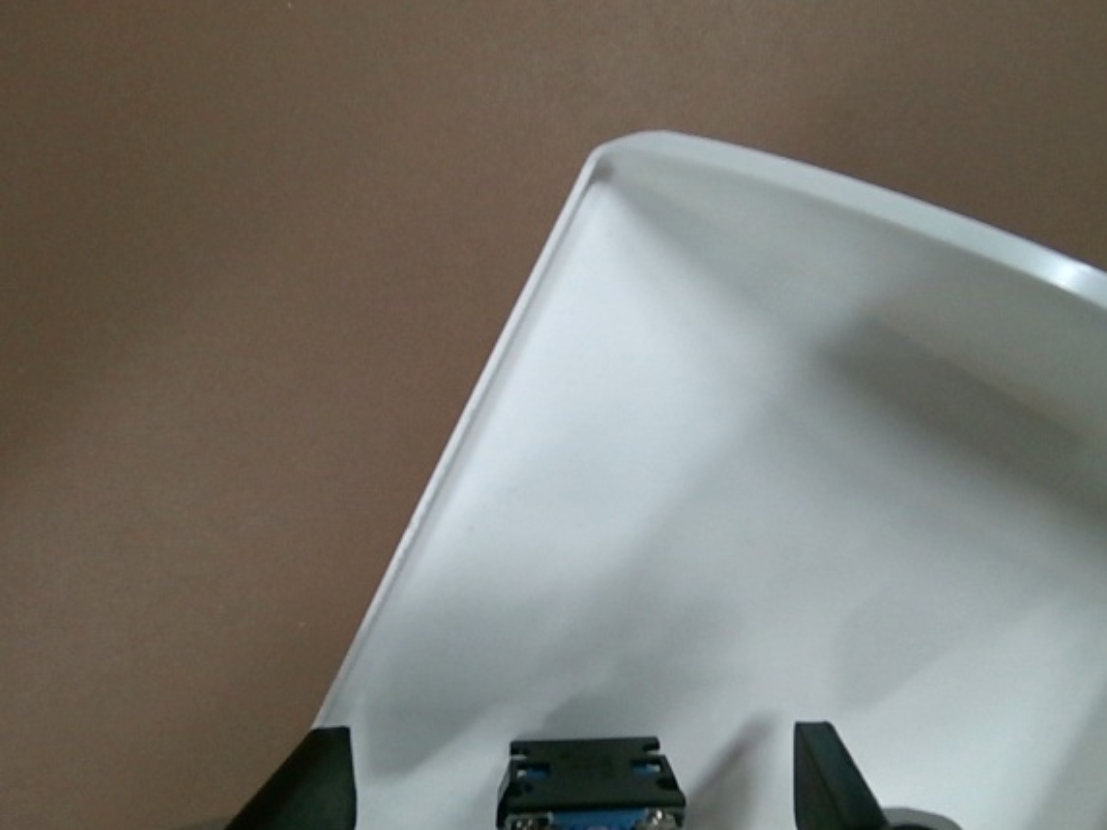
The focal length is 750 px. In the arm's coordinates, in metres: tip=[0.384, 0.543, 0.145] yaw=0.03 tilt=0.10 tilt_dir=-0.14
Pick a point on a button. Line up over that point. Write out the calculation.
Button: at (593, 829)
Spot straight below the gripper: (574, 738)
Error right in the image: about 0.002 m
Error up in the image: about -0.002 m
Image right, in the arm's axes = (cos(yaw), sin(yaw)) = (cos(0.03), sin(0.03)) = (1.000, 0.030)
Image up, in the arm's axes = (-sin(yaw), cos(yaw)) = (-0.030, 1.000)
Move = error right * image right + error up * image up = 0.002 * (1.000, 0.030) + (-0.002) * (-0.030, 1.000) = (0.002, -0.002) m
Goal = tip + move = (0.384, 0.543) + (0.002, -0.002) = (0.386, 0.541) m
Length of the move = sqrt(0.002^2 + (-0.002)^2) = 0.003 m
Lined up before the move (within 0.02 m)? 0.003 < 0.02, so yes
